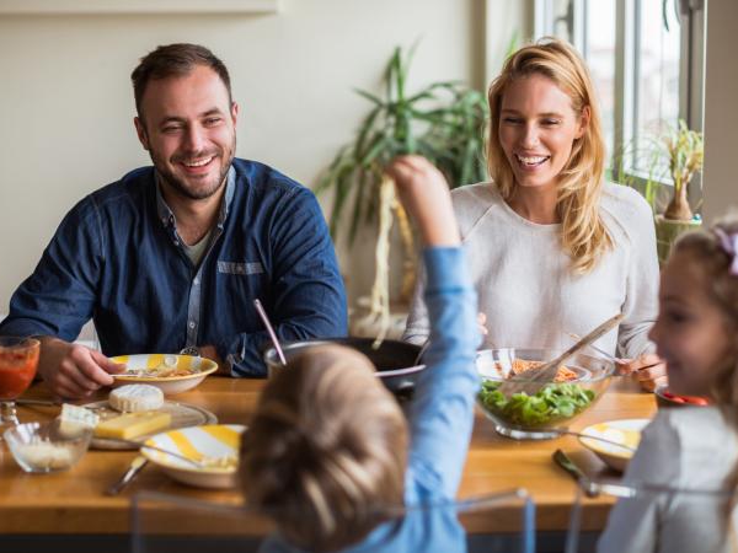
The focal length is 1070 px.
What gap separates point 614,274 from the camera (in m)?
2.43

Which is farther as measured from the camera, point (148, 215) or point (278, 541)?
point (148, 215)

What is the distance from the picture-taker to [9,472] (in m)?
1.50

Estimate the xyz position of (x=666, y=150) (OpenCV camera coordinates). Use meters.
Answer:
(0.94, -0.40, 3.43)

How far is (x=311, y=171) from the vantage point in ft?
17.9

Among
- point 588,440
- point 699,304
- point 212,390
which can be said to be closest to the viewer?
point 699,304

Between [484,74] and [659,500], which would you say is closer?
[659,500]

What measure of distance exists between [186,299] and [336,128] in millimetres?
3104

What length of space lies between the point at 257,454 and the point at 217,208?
5.08 feet

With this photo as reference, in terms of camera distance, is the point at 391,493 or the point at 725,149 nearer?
the point at 391,493

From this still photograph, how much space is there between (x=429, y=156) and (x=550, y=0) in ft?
3.18

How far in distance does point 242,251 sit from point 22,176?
3.33 m

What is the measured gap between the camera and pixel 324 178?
5.45 metres

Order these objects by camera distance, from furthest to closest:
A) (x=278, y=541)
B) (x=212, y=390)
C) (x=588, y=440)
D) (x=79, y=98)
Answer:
(x=79, y=98)
(x=212, y=390)
(x=588, y=440)
(x=278, y=541)

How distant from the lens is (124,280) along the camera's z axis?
7.98 feet

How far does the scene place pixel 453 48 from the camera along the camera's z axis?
214 inches

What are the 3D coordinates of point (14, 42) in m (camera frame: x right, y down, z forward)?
(-1.76, -1.16, 5.28)

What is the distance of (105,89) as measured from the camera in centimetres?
535

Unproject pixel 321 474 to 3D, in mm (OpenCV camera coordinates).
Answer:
(-43, 182, 982)

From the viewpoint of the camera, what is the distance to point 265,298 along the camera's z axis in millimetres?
2482

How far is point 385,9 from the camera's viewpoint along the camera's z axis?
535 centimetres

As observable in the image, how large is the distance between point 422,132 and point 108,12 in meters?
1.64

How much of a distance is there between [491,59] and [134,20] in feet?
5.84
